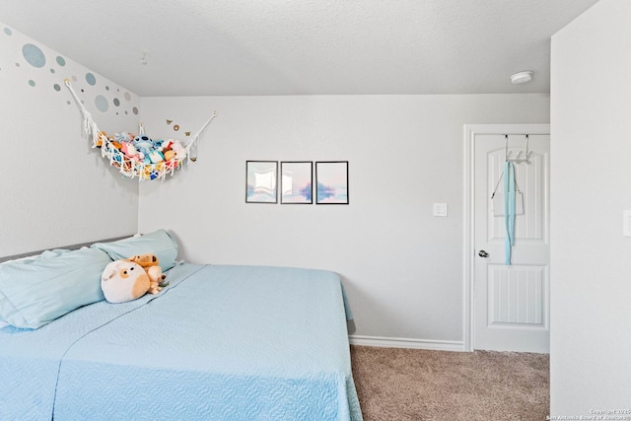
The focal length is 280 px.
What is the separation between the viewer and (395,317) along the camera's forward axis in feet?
8.76

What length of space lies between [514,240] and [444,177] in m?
0.84

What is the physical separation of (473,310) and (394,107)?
2.02m

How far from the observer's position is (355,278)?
2688 mm

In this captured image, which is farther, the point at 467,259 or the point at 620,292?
the point at 467,259

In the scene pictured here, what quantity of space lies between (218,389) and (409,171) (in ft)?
7.41

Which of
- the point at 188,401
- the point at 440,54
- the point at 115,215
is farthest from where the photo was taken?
the point at 115,215

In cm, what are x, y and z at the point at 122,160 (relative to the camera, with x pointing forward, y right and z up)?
(231, -159, 41)

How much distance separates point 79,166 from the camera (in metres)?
2.17

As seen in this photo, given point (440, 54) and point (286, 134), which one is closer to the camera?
point (440, 54)

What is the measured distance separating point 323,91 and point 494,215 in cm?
194

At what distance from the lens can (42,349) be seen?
4.18 ft

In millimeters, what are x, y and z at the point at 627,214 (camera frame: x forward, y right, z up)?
(1228, 1363, -17)

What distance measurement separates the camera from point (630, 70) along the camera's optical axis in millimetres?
1225

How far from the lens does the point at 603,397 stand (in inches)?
52.6

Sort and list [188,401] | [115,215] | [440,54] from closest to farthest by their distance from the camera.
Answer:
[188,401], [440,54], [115,215]

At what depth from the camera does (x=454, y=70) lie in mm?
2141

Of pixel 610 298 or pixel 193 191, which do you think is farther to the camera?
pixel 193 191

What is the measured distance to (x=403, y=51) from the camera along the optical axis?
188 centimetres

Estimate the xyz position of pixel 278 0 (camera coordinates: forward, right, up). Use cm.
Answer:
(140, -18, 105)

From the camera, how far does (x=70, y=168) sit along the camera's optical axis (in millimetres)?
2104

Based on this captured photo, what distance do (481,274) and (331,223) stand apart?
1466mm

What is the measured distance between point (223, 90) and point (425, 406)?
3.00m
